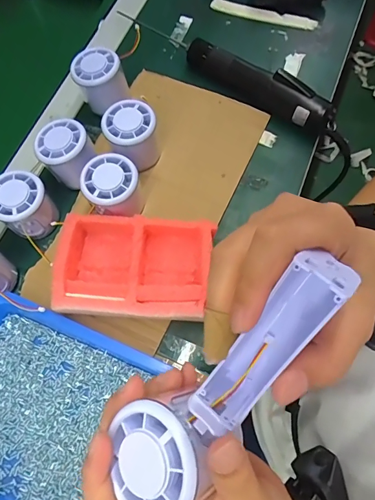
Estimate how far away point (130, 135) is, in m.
0.389
